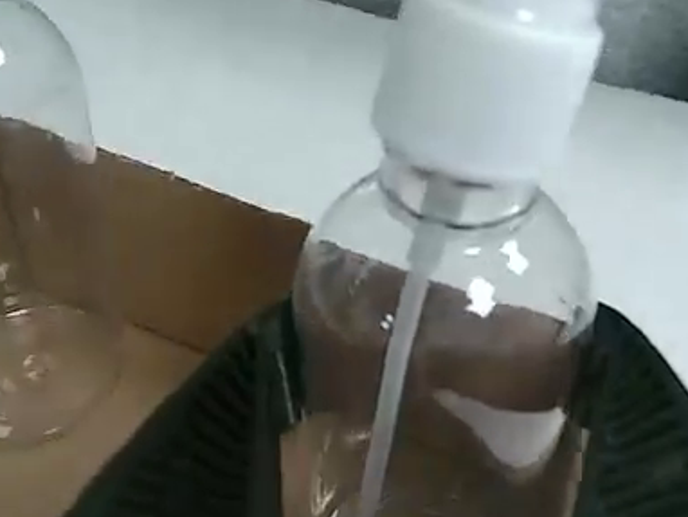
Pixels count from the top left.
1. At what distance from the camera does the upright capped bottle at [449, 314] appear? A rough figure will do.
about 11 cm
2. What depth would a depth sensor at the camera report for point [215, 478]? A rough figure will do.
about 10 cm
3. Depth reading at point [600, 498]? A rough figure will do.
about 9 cm
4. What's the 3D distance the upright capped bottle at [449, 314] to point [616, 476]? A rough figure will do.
about 3 cm
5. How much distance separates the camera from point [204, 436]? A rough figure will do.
about 10 cm
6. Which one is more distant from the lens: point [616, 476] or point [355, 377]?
point [355, 377]
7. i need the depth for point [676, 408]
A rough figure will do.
about 10 cm
